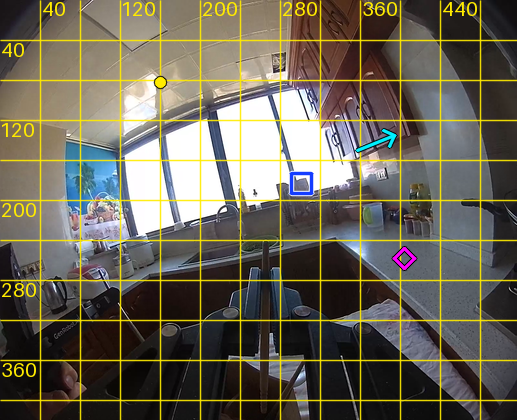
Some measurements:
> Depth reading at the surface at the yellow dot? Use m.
1.18
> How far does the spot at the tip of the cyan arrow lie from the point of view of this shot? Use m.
0.68
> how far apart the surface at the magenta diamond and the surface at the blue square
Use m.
1.19
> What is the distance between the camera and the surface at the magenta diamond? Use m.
0.61
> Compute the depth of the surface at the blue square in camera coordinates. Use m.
1.68
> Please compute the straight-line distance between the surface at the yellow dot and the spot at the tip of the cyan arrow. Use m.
1.69
